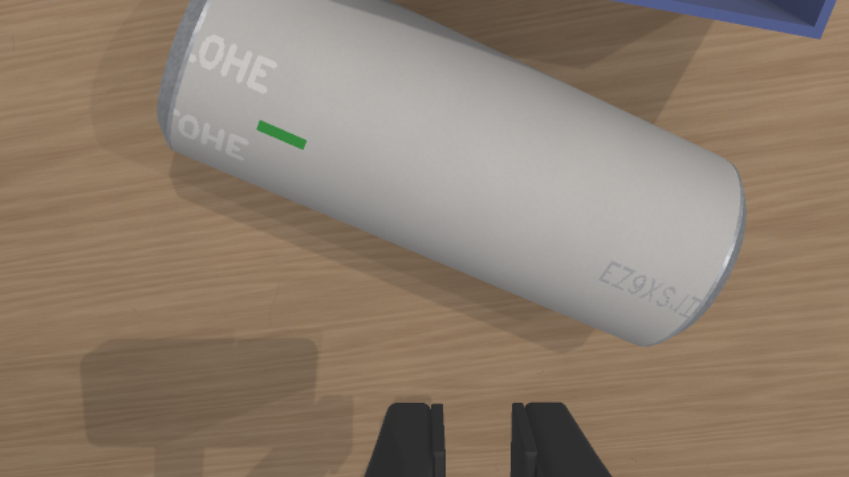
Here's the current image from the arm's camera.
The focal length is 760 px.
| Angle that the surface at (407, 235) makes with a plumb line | 54° |
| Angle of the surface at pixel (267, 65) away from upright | 68° |
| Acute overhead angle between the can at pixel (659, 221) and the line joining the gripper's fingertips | 25° |
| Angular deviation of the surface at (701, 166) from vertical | 18° |
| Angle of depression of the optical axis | 62° |
